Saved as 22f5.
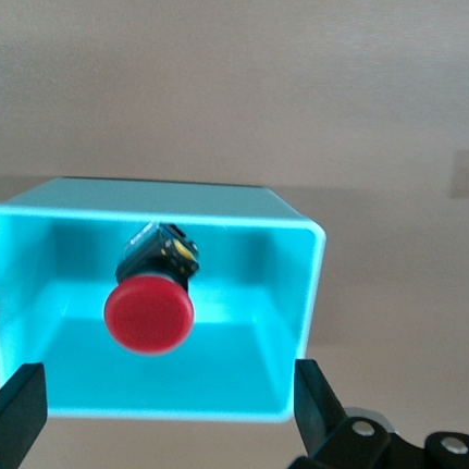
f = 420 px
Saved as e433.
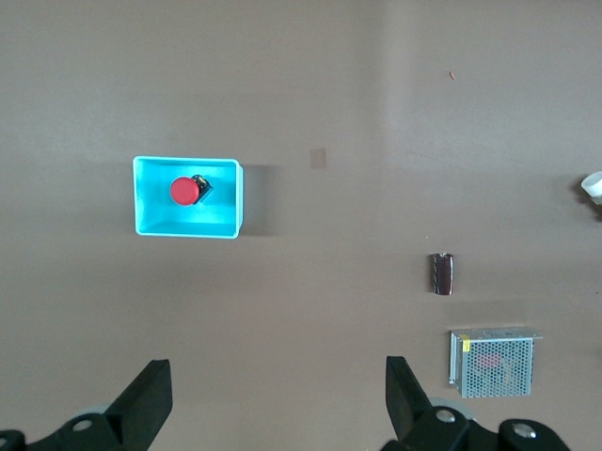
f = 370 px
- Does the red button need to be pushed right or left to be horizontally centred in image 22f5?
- Right
